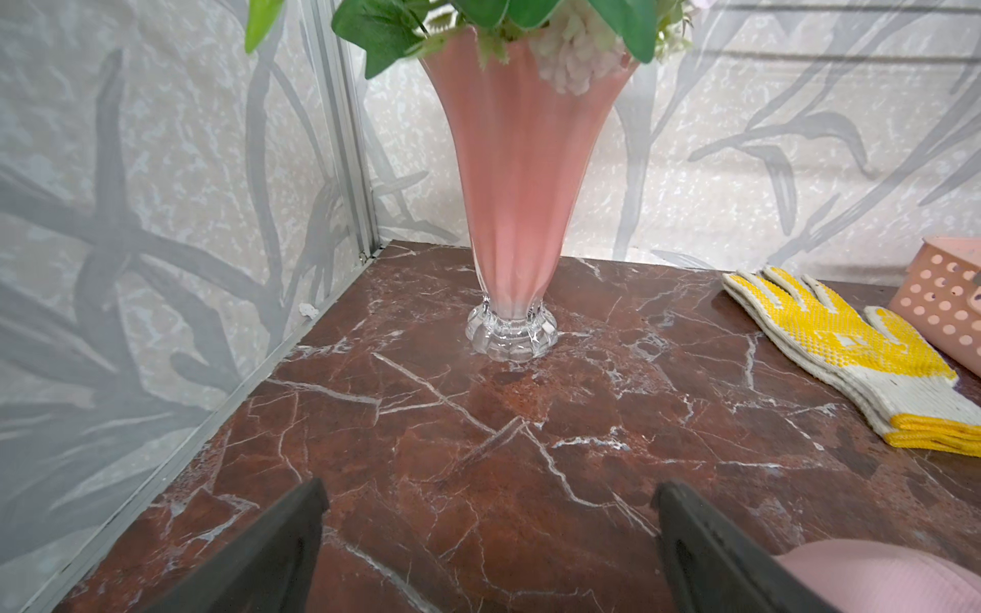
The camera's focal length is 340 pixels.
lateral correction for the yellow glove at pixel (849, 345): right
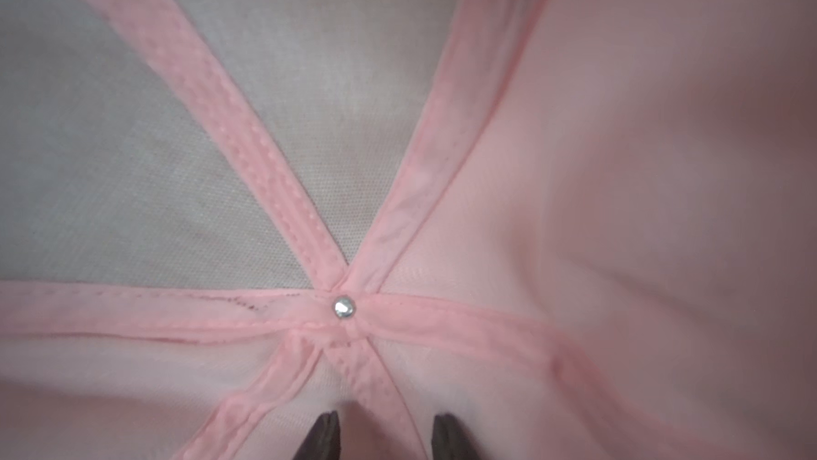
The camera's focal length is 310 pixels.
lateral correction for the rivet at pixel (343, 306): left
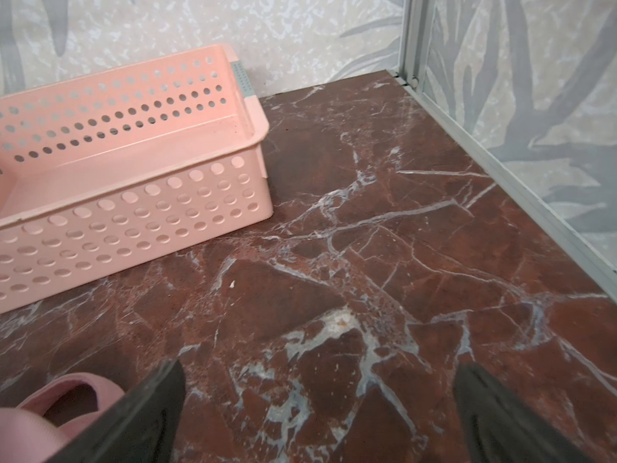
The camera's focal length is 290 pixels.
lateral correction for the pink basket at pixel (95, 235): left
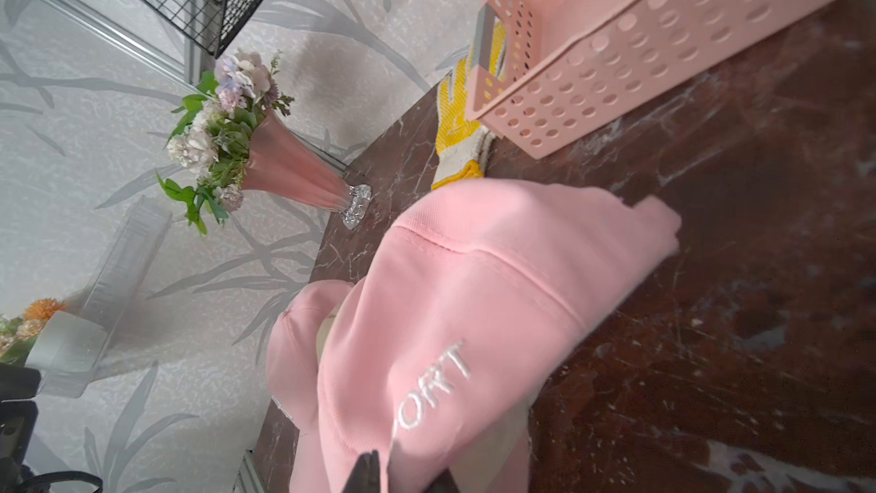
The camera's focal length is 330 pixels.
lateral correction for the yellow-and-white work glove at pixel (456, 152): right
